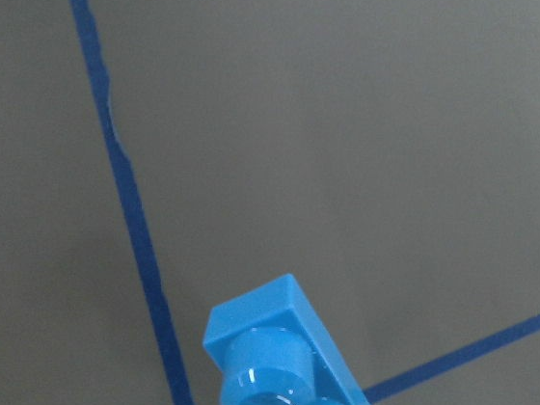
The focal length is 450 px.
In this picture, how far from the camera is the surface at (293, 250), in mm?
I'd say 259 mm.
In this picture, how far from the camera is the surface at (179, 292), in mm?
I'd say 247 mm.
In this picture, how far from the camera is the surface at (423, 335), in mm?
I'd say 274 mm.
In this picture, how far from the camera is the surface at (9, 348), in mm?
I'd say 232 mm.
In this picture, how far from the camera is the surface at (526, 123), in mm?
I'd say 295 mm.
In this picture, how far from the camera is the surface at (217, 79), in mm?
I'd say 257 mm.
